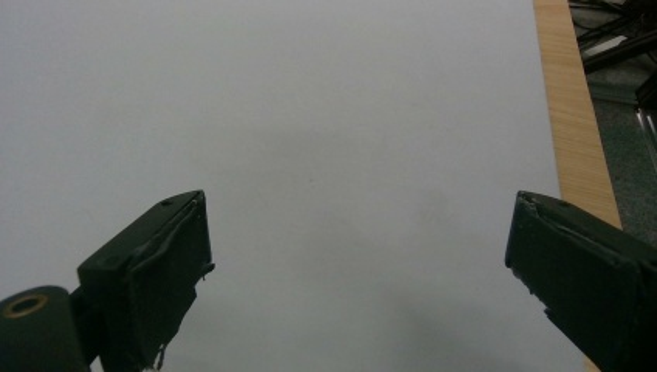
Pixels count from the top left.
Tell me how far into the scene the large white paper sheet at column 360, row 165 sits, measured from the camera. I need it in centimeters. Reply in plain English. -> It's 16.6 cm away.
